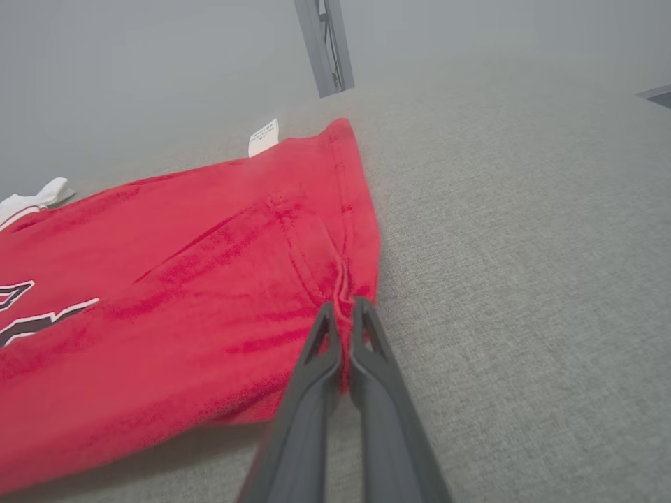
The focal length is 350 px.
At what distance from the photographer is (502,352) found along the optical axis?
0.135m

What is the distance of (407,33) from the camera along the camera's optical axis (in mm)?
589

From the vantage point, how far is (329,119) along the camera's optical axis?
0.304 m

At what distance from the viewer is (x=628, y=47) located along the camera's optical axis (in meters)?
0.694

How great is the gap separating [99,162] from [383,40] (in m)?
0.544

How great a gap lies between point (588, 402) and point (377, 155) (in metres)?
0.185

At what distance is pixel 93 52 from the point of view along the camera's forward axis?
499mm

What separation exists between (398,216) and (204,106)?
52.7cm

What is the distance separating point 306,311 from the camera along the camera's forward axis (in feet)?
0.457

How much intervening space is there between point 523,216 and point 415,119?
132 mm

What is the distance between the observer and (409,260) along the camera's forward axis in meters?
0.172

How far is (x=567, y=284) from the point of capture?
14.8 cm

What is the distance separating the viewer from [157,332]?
150 millimetres

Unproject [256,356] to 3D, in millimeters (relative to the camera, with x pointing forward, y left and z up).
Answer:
(130, 30, -40)

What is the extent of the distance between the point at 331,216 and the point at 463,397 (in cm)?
10.1

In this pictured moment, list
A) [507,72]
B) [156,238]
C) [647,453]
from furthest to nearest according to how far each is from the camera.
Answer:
[507,72], [156,238], [647,453]

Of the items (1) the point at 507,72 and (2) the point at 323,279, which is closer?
(2) the point at 323,279

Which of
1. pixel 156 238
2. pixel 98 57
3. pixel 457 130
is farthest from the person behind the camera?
pixel 98 57

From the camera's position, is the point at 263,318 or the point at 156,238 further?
the point at 156,238

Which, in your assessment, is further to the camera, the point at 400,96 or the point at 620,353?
the point at 400,96

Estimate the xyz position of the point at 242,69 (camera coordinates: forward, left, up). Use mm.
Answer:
(569, 156, 304)

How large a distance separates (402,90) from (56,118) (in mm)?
561

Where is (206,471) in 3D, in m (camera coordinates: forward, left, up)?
(0.127, 0.048, -0.082)
